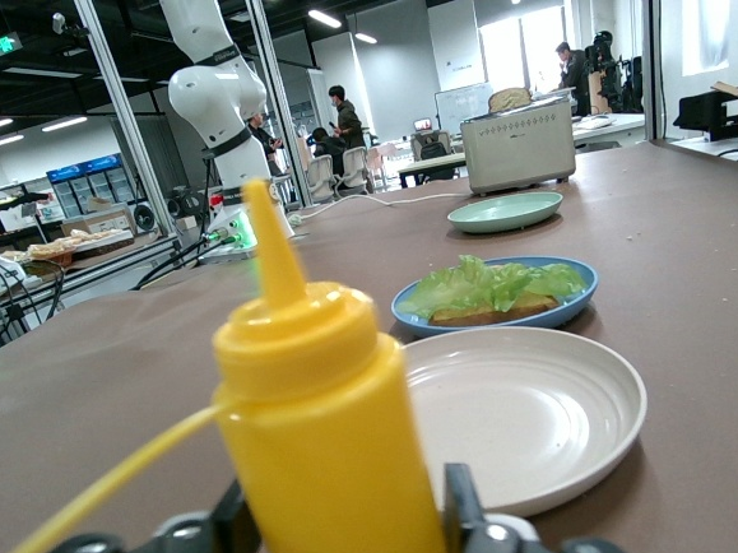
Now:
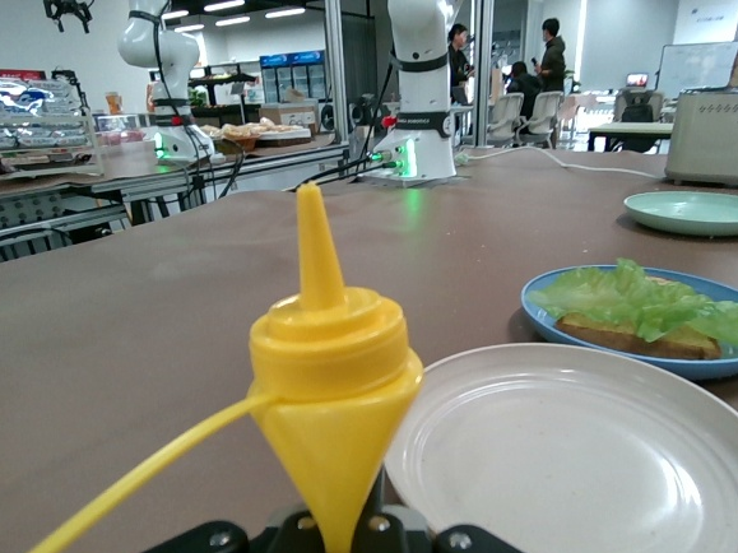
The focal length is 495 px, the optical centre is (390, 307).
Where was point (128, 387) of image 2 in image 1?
[14, 526]
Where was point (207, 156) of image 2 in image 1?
[18, 282]
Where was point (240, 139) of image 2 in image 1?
[53, 256]
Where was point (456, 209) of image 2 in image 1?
[306, 262]
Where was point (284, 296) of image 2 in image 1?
[164, 383]
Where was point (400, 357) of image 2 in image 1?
moved
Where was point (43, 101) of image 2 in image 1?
out of view
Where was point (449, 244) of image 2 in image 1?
hidden
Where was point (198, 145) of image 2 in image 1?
[4, 273]
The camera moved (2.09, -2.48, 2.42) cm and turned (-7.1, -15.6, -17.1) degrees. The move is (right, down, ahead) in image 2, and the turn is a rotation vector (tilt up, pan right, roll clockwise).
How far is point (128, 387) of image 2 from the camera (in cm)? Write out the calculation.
Match in image 1: (14, 526)
Lens distortion: small
Without the rotation = (14, 526) rotated by (7.1, 15.6, 17.1) degrees = (171, 351)
Shift in x = 171 - 128 = 43 px
Pixels from centre = 171 - 390 = -219 px
Depth = (focal length * move right - pixels from centre * move ahead) / shift = (495 * 2.09 - (-219) * 2.42) / 43 = (1034.55 - (-529.98)) / 43 = 1564.53 / 43 = 36.4 cm
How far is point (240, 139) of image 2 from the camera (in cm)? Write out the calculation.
Match in image 1: (53, 256)
Lens distortion: small
Without the rotation = (53, 256) rotated by (7.1, 15.6, 17.1) degrees = (249, 134)
Shift in x = 249 - 240 = 9 px, too small to triangulate
Depth by eye ~ 194.9 cm
